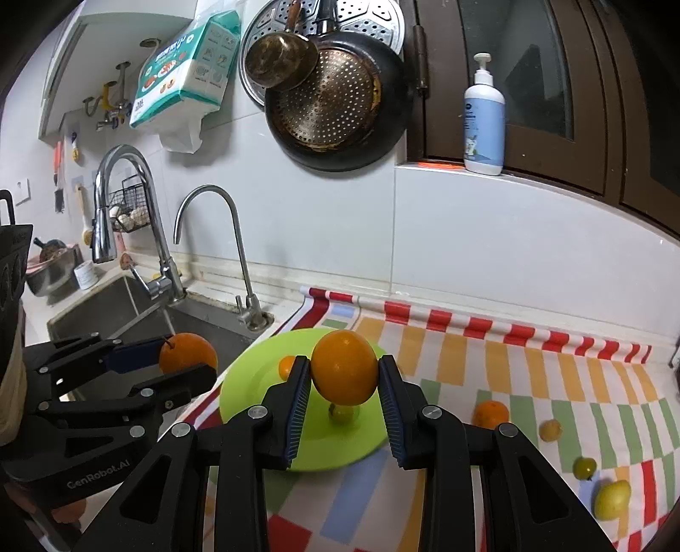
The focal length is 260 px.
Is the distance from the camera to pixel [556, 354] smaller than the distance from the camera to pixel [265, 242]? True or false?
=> true
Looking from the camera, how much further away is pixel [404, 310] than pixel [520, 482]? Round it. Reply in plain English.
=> Depth difference is 36 cm.
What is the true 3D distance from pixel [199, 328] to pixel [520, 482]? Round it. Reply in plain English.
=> 53 cm
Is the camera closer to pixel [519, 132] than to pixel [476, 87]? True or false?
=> false
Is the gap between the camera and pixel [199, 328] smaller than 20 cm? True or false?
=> false
